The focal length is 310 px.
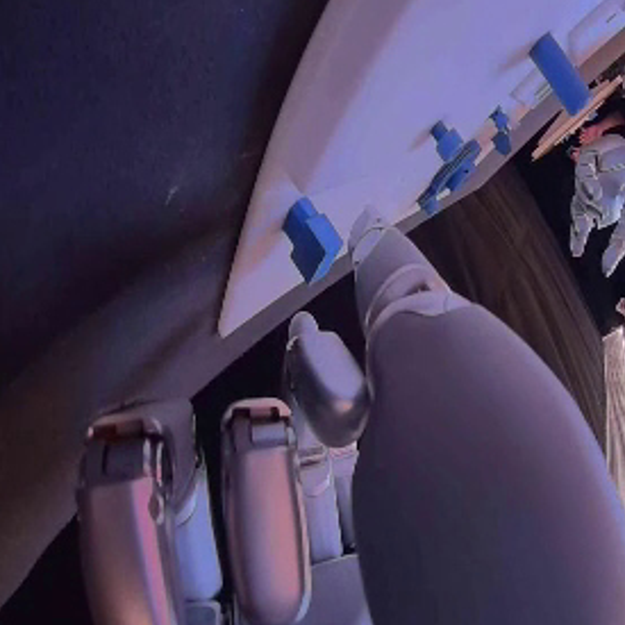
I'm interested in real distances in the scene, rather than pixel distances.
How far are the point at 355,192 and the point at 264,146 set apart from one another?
6.3 centimetres

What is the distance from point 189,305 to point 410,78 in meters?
0.126

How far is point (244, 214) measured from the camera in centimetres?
13.3

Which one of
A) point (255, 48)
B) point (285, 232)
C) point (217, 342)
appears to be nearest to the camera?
point (255, 48)

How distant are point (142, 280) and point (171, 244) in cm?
1.6

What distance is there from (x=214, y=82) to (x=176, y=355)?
0.453 feet

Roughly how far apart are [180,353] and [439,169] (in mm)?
234

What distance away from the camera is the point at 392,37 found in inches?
2.68

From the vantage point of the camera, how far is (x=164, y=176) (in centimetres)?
8.6

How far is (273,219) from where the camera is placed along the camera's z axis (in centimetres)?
14.0

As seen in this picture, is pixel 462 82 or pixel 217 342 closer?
pixel 462 82

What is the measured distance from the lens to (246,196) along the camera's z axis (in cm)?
12.4

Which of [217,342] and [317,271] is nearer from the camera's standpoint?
[317,271]

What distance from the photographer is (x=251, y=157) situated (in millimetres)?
108

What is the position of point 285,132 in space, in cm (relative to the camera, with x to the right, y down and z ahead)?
(-1.1, -4.8, 10.0)

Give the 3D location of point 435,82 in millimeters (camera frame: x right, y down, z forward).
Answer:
(42, -72, 101)

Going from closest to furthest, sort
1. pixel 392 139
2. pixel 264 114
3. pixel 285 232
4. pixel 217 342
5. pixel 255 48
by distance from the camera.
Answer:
pixel 255 48
pixel 264 114
pixel 392 139
pixel 285 232
pixel 217 342

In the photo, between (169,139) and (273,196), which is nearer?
(169,139)

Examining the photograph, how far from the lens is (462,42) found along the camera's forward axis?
0.279ft

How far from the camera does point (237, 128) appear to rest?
3.64 inches

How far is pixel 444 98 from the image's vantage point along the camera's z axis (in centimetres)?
11.9

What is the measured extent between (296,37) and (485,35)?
7.0cm

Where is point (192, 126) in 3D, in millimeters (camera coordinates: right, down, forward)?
(-35, -41, 80)
